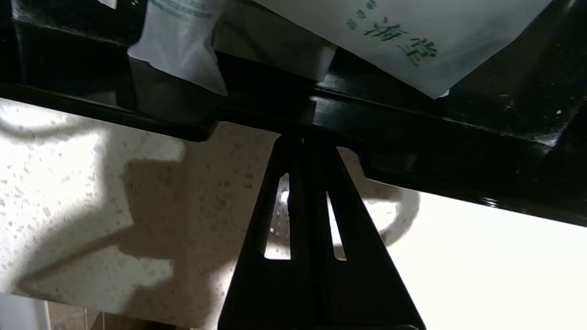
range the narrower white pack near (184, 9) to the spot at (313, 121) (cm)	4.8
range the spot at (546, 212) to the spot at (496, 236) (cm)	7.3
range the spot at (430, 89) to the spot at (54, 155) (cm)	15.1
